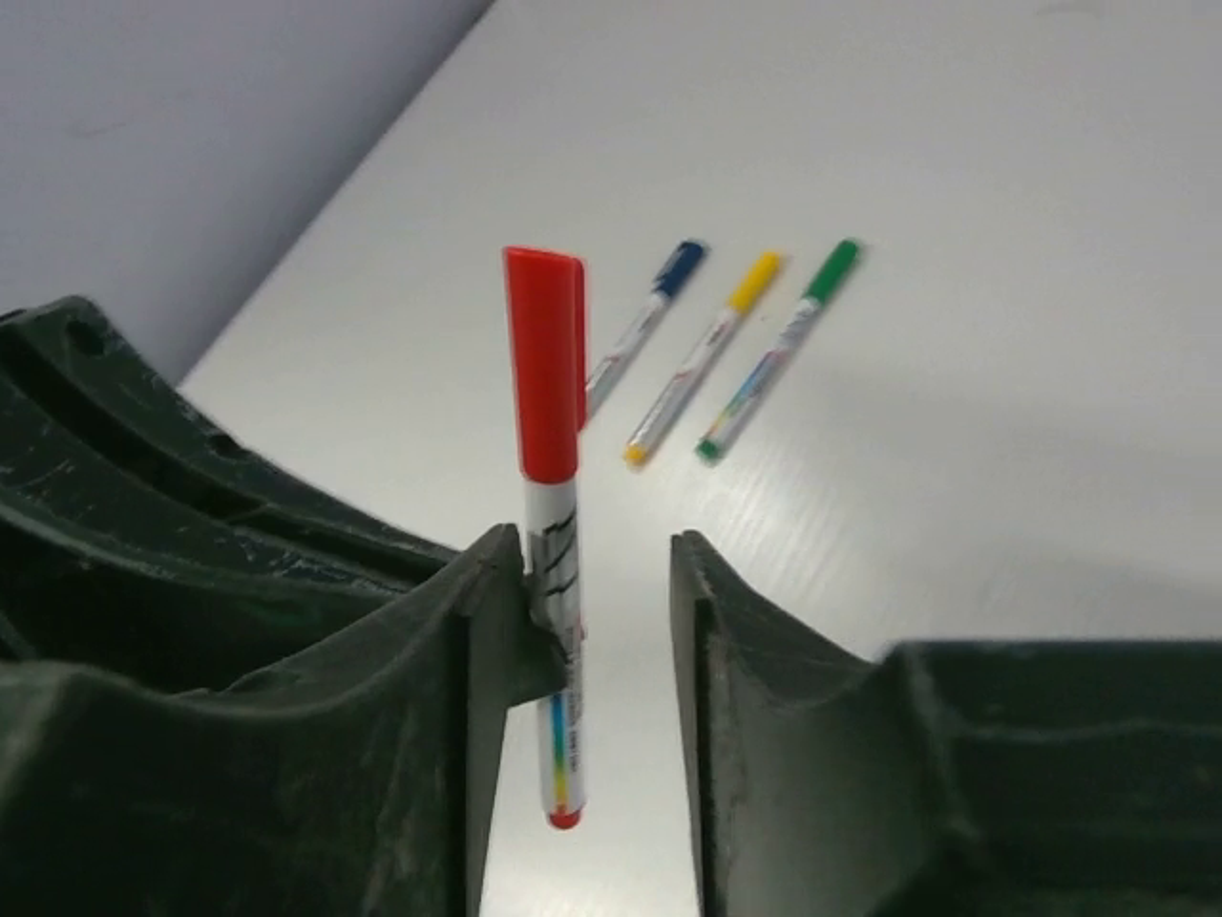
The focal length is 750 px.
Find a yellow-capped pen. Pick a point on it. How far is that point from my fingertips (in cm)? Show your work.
Where the fingertips would meet: pixel (609, 538), depth ≈ 14.9 cm
Yellow-capped pen: pixel (680, 386), depth ≈ 39.8 cm
Ahead = object depth − fingertip depth = 39.8 − 14.9 = 24.9 cm
Right of the fingertips ≈ 3.2 cm
Down from the fingertips ≈ -5.2 cm
Total distance = √(ahead² + right² + down²) = √(24.9² + 3.2² + (-5.2)²) = 25.6 cm
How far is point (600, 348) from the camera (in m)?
0.44
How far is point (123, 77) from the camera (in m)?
0.55
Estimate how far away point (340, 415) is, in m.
0.50
